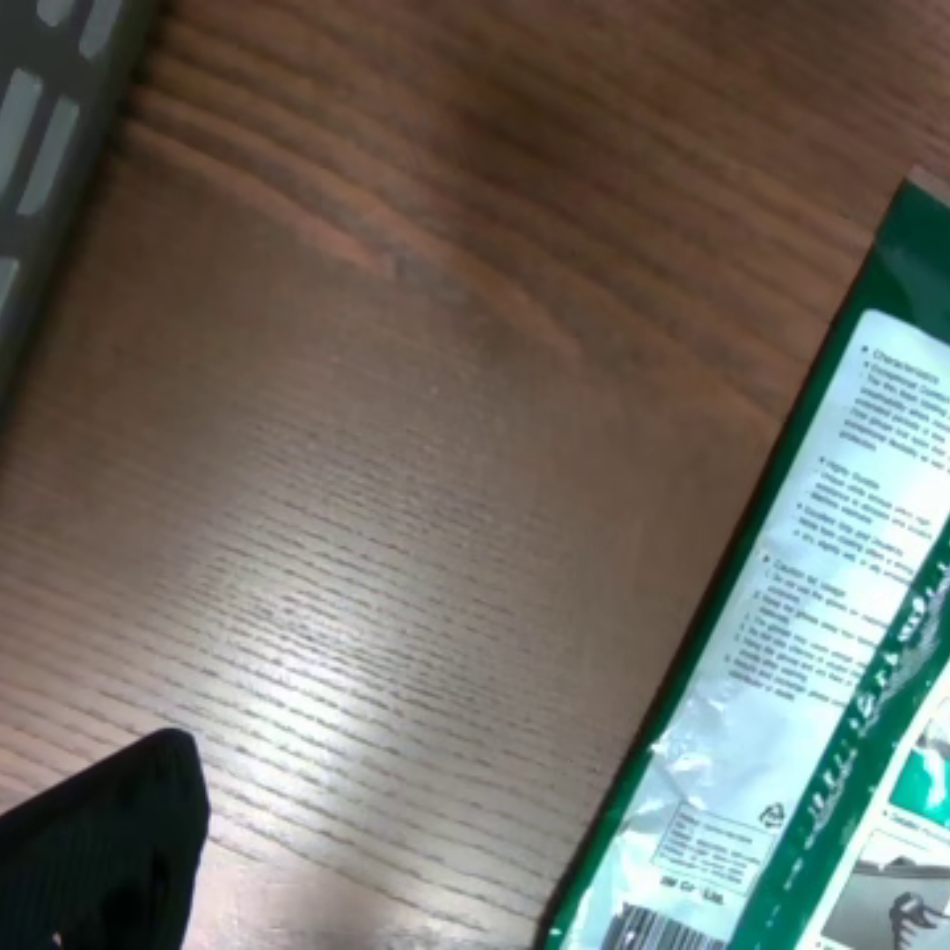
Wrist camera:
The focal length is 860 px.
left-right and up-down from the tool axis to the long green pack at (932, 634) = right: 0.106 m, down: 0.084 m
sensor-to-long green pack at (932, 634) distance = 0.257 m
